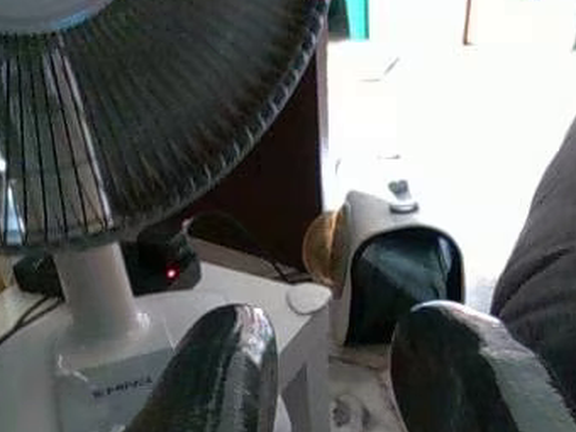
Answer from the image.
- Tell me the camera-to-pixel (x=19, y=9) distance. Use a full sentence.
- From the viewpoint of this photo, pixel (x=19, y=9) is 285 mm away.
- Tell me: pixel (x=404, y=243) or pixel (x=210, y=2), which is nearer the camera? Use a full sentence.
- In the depth comparison of pixel (x=404, y=243) and pixel (x=210, y=2), the closer one is pixel (x=210, y=2).
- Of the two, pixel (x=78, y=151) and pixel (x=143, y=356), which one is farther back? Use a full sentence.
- Out of pixel (x=78, y=151) and pixel (x=143, y=356), the one further from the camera is pixel (x=143, y=356).
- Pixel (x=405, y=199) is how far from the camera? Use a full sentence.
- Relative to the camera, pixel (x=405, y=199) sits at a depth of 1138 mm.
